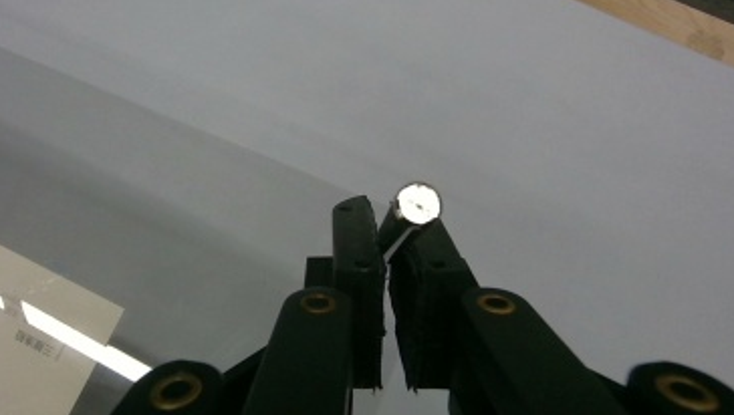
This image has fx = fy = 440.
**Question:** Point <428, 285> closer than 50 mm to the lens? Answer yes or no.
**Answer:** no

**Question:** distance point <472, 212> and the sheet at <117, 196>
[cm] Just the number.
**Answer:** 16.1

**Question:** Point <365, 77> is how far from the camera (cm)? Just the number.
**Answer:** 23.1

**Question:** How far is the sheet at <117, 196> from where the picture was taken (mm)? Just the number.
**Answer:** 188

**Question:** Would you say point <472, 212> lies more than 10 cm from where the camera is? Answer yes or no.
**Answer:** yes

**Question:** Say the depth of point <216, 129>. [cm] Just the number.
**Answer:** 20.7

